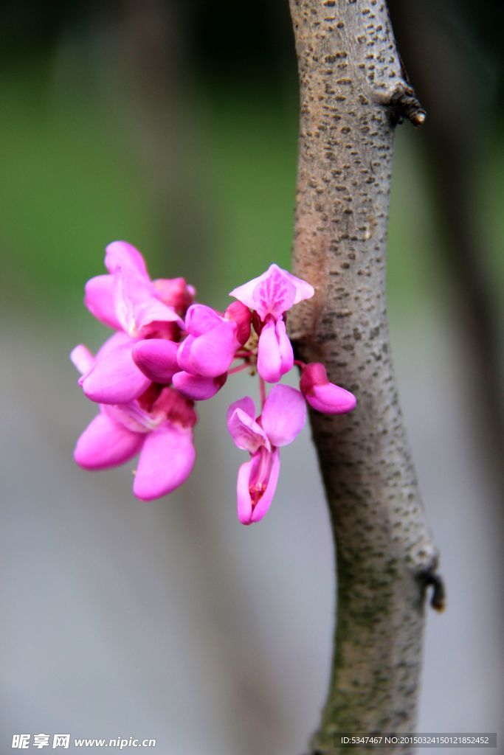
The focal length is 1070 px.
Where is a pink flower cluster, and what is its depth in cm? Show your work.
Position in the image: (190, 372)
Endpoints: (80, 345), (349, 411)
Size in pixels = √((349 - 80)² + (411 - 345)²) = 277 px
Real size ≈ 4.0 cm
Distance = focal length · real size / size in pixels = 1070 · 4.0 / 277 = 15.5 cm
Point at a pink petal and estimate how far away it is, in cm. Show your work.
Position in the image: (273, 292)
Endpoints: (229, 295), (312, 287)
Size in pixels = √((312 - 229)² + (295 - 287)²) = 83 px
Real size ≈ 1.1 cm
Distance = focal length · real size / size in pixels = 1070 · 1.1 / 83 = 14.2 cm
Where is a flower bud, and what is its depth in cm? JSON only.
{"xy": [324, 391], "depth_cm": 14.6}
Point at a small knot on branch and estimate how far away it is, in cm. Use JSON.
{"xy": [404, 105], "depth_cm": 14.3}
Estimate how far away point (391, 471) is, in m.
0.165
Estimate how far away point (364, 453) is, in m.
0.162
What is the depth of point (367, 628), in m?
0.179
